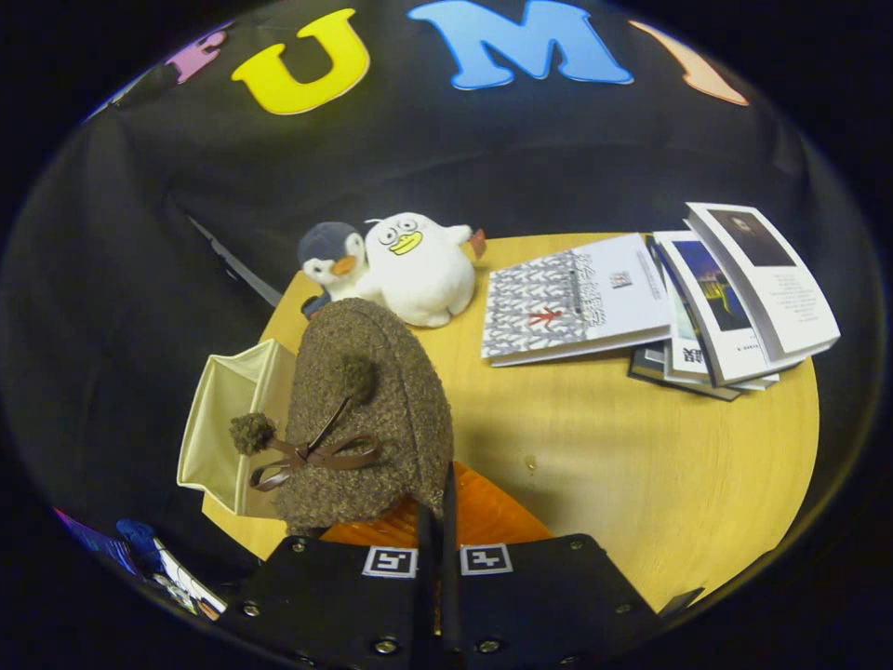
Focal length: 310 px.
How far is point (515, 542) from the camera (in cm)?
7.3
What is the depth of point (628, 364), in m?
0.346
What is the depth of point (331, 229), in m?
0.390
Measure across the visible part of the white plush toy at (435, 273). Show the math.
Real size ≈ 16.3 cm
Edge pixels: (367, 259), (473, 281)
Apparent size = sqrt((473 - 367)^2 + (281 - 259)^2) = 108 px
